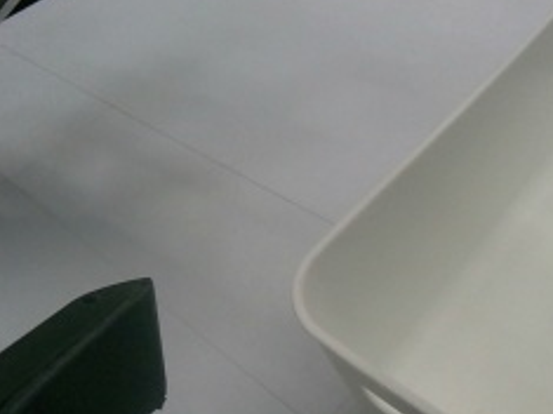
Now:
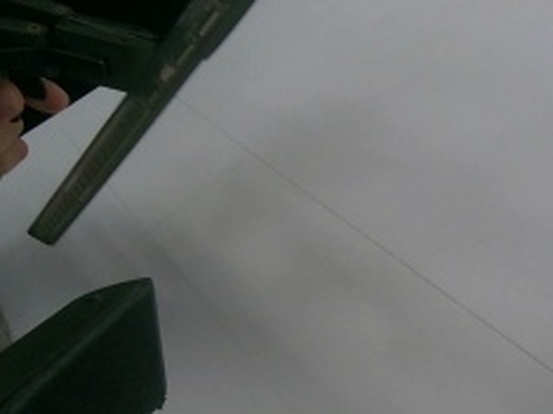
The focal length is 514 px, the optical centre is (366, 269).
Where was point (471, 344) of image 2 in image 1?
[315, 238]
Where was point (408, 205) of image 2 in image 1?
[263, 143]
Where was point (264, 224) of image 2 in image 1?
[135, 168]
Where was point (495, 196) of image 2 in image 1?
[334, 131]
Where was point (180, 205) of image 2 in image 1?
[50, 159]
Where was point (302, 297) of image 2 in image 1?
[172, 220]
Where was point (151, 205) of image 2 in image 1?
[20, 161]
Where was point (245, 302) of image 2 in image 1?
[119, 230]
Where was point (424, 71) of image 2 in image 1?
[277, 40]
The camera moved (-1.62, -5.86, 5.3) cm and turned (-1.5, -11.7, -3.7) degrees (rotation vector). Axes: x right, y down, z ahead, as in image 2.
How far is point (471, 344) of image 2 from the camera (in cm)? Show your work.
Same point in image 1: (315, 238)
Lens distortion: small
Corrected for the turn = (315, 238) rotated by (1.5, 11.7, 3.7) degrees = (423, 225)
Disparity in y = 225 - 344 = -119 px
Pixels from centre = 225 - 269 = -44 px
Depth = (focal length * move down - pixels from centre * move ahead) / disparity = (514 * (-5.86) - (-44) * 5.3) / (-119) = (-3012.04 - (-233.2)) / (-119) = -2778.84 / (-119) = 23.4 cm
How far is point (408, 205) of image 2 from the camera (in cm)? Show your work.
Same point in image 1: (263, 143)
Lens distortion: small
Corrected for the turn = (263, 143) rotated by (1.5, 11.7, 3.7) degrees = (378, 128)
Disparity in y = 128 - 205 = -77 px
Pixels from centre = 128 - 269 = -141 px
Depth = (focal length * move down - pixels from centre * move ahead) / disparity = (514 * (-5.86) - (-141) * 5.3) / (-77) = (-3012.04 - (-747.3)) / (-77) = -2264.74 / (-77) = 29.4 cm
